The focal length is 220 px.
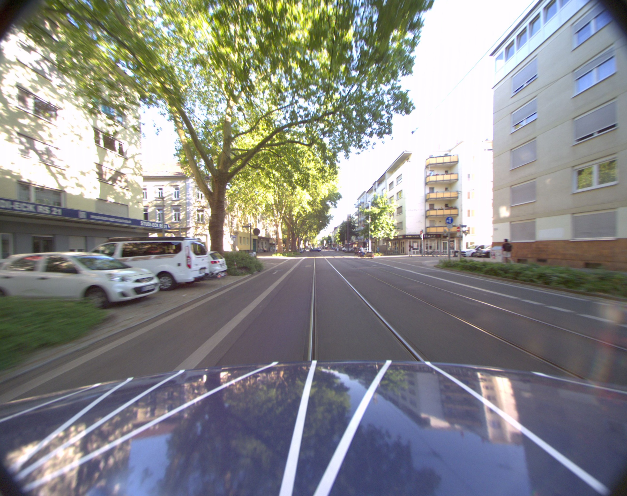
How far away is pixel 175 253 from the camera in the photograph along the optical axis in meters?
8.28

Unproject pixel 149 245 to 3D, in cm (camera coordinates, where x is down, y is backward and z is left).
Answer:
(-20, -833, 626)

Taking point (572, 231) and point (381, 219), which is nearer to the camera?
point (572, 231)

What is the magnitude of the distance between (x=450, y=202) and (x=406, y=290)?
3506cm

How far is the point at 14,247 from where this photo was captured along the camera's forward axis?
12.4 m

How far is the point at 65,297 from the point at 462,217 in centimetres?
4082

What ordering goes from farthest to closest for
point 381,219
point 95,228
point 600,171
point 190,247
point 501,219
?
point 381,219 → point 501,219 → point 95,228 → point 600,171 → point 190,247

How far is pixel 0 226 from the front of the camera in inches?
463

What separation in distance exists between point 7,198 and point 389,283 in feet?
68.8

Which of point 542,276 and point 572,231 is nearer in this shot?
point 542,276

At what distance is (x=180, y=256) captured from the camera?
27.3ft

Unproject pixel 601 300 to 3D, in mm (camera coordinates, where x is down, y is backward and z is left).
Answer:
(1555, -6812, -8878)

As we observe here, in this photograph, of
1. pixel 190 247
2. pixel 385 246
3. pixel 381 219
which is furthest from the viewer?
pixel 385 246

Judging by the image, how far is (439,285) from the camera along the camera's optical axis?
363 inches

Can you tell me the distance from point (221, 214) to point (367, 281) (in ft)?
32.9

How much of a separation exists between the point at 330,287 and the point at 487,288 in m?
6.30

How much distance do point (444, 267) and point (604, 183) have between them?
878 centimetres

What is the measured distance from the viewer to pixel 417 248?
36.5m

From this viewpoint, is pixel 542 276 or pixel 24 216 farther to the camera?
pixel 24 216

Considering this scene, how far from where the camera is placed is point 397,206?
4018 cm

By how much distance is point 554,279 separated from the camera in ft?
27.9

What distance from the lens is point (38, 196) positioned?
14.0 metres

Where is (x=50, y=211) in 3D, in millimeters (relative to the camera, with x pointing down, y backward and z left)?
(-2279, -12876, 15456)
